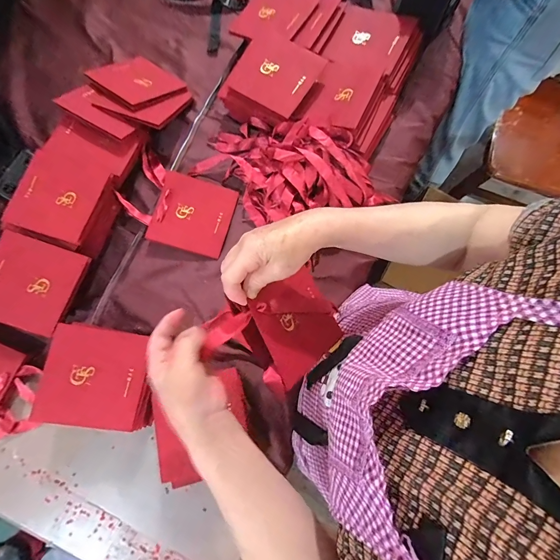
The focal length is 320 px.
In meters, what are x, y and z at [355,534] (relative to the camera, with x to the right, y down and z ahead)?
(0.057, 0.192, 0.239)

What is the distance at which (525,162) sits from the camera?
43.95 inches

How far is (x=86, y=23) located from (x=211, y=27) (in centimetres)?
27.7

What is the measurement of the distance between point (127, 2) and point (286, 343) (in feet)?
2.898

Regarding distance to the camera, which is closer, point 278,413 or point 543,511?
point 543,511

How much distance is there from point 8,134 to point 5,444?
580 mm

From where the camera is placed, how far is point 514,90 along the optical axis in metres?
0.691

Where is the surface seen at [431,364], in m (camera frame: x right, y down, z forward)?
(0.114, 0.064, 0.238)

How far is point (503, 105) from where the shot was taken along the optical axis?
0.734 metres

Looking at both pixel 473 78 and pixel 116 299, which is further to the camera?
pixel 473 78

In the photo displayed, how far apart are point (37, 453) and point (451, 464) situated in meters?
0.634

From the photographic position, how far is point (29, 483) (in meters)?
0.516

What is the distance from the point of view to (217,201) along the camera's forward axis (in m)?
0.616

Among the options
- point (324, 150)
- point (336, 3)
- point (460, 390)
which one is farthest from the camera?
point (336, 3)

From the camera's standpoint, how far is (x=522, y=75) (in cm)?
65.3

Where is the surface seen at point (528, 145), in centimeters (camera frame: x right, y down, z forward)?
(83.7, -45.5, 106.6)

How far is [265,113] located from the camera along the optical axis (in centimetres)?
59.3

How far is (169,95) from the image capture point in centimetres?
63.2

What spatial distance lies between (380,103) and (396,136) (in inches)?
2.83

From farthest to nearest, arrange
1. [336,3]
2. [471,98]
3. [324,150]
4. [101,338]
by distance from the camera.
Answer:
[471,98] > [336,3] > [324,150] > [101,338]

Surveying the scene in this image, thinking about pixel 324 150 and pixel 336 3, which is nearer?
pixel 324 150

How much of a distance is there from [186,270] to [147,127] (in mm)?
276

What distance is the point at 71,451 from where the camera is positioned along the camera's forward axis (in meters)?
0.538
